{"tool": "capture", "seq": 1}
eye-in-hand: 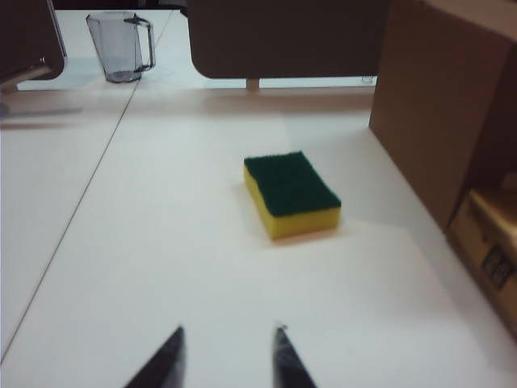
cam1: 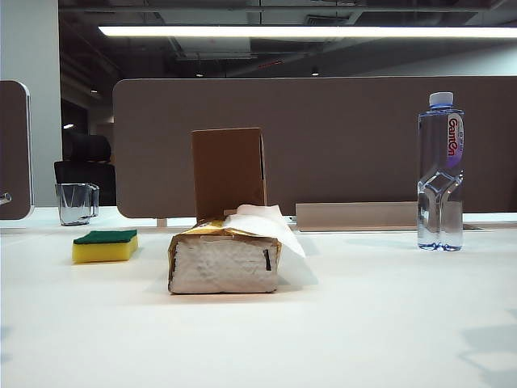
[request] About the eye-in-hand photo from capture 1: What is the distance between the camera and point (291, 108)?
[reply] Approximately 0.592m
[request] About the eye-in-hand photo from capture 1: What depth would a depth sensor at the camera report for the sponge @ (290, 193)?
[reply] Approximately 0.351m
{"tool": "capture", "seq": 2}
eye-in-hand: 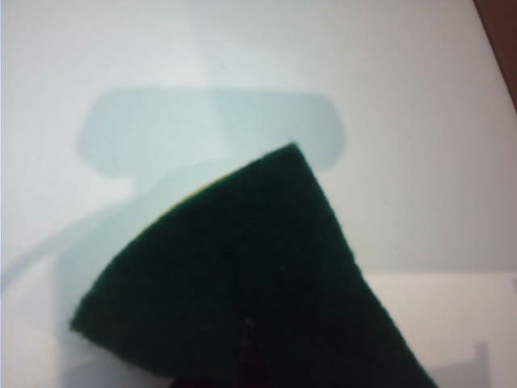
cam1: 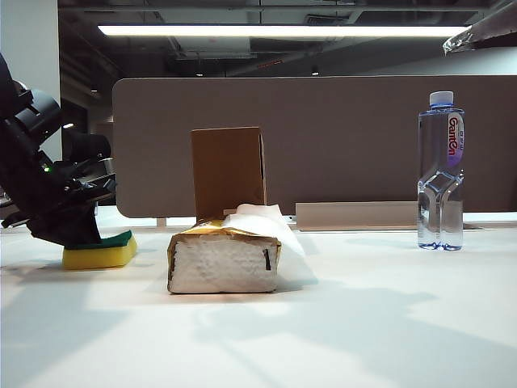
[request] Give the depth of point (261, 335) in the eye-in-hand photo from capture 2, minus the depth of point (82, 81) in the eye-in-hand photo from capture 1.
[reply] -0.574m
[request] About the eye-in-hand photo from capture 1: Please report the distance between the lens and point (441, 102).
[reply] Approximately 0.343m
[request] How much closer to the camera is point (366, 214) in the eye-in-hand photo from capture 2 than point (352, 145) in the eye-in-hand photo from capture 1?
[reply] 0.371m
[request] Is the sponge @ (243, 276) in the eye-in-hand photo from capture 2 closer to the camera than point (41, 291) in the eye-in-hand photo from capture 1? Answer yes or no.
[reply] Yes
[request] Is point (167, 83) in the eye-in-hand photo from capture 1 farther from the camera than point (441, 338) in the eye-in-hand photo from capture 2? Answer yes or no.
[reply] Yes
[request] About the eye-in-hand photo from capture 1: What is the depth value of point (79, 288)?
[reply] Approximately 0.288m
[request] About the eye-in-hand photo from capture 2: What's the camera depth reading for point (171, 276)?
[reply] Approximately 0.076m
